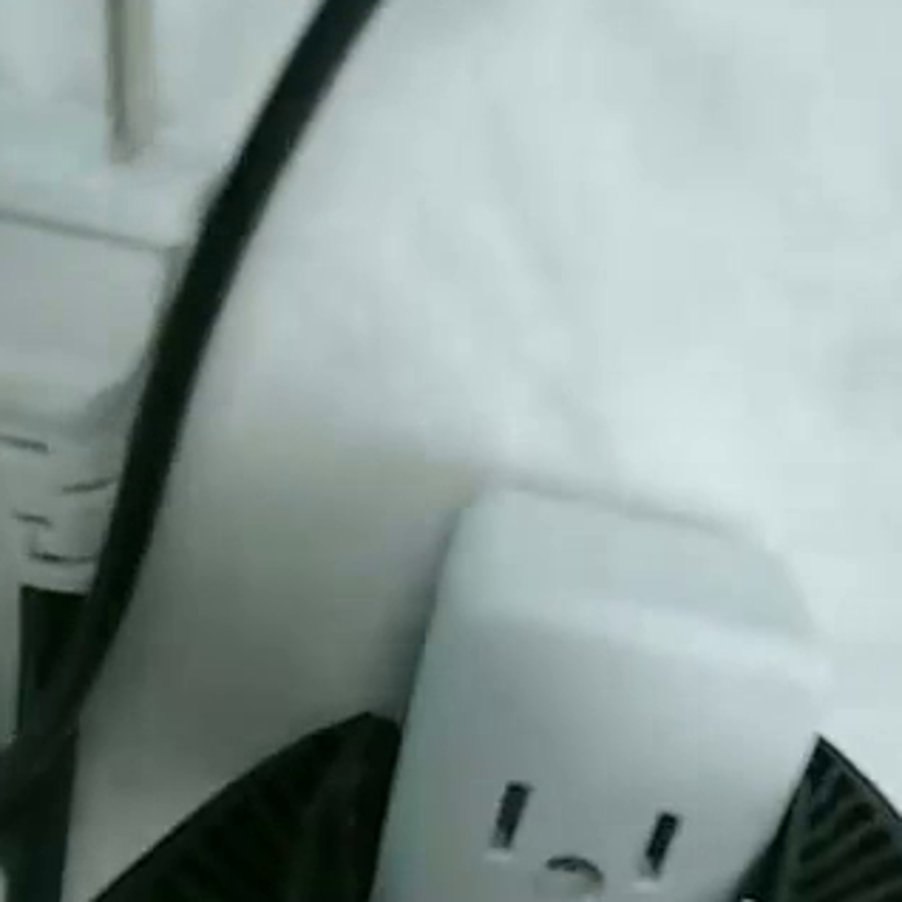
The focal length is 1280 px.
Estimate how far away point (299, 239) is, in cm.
11.3
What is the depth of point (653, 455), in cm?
11.9
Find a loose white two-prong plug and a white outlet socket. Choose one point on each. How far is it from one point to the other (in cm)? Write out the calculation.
Loose white two-prong plug: at (35, 202), depth ≈ 10.8 cm
White outlet socket: at (574, 770), depth ≈ 11.2 cm
Difference in the image plane ≈ 6.6 cm
Depth difference = 11.2 − 10.8 = 0.4 cm
Total distance = √(difference in the image plane² + depth difference²) = √(6.6² + 0.4²) = 6.6 cm
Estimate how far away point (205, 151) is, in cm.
11.2
